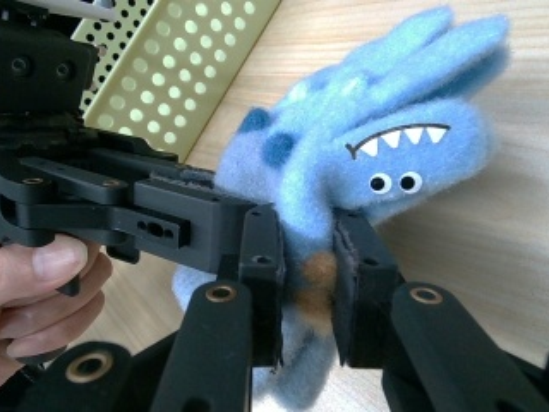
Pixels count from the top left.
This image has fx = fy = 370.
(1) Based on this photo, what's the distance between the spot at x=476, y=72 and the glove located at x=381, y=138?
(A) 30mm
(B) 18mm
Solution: A
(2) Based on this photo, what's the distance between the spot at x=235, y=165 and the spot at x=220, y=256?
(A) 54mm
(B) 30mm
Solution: B
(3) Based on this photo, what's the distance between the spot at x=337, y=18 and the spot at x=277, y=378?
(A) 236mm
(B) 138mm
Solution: A
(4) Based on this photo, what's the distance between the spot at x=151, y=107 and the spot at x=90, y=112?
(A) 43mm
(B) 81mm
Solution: A
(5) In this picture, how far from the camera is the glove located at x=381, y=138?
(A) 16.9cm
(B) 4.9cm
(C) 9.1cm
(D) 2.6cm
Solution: C
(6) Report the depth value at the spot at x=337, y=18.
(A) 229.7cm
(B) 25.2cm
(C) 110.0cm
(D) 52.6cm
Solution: B
